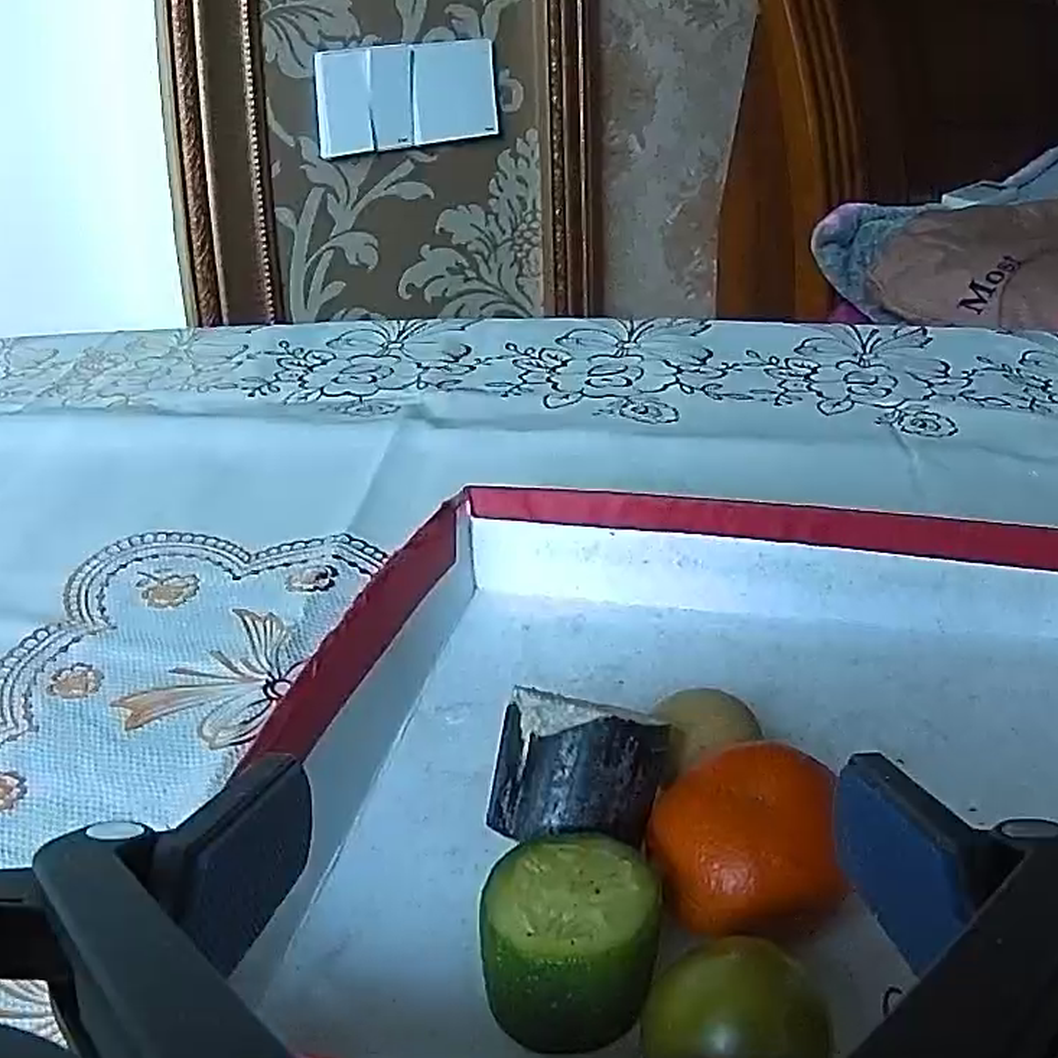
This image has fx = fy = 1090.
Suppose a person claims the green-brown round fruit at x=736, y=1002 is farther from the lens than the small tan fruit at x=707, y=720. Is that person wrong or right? wrong
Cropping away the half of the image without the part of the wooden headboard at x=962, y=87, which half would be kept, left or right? right
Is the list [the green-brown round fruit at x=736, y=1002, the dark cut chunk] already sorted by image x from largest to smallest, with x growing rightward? yes
